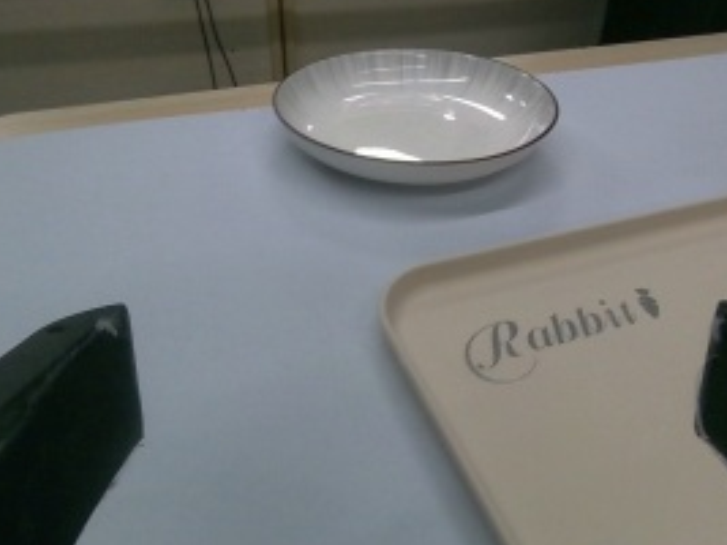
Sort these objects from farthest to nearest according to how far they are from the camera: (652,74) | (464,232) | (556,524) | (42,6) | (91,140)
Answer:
(42,6) → (652,74) → (91,140) → (464,232) → (556,524)

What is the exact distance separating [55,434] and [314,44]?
1.574 m

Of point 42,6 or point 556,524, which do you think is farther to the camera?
point 42,6

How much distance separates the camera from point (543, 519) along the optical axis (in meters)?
0.192

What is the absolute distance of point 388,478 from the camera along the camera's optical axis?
0.678 ft

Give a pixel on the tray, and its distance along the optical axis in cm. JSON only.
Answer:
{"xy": [600, 421], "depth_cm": 22.2}

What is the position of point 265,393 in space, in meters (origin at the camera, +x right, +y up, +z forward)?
(-0.039, -0.048, 0.235)

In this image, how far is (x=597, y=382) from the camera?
23.7 cm

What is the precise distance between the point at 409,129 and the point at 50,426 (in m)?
0.361

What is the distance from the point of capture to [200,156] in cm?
38.1

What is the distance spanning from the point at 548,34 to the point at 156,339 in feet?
5.582

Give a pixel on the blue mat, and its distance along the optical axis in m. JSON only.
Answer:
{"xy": [191, 298], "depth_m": 0.278}

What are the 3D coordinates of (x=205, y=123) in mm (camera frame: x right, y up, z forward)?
(-111, 104, 417)

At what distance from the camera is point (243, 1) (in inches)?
54.45

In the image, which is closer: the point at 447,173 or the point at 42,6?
the point at 447,173

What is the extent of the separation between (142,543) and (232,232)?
171 mm

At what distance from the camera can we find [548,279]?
285 millimetres

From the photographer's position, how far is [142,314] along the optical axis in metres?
0.269

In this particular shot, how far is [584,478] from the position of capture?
204 mm
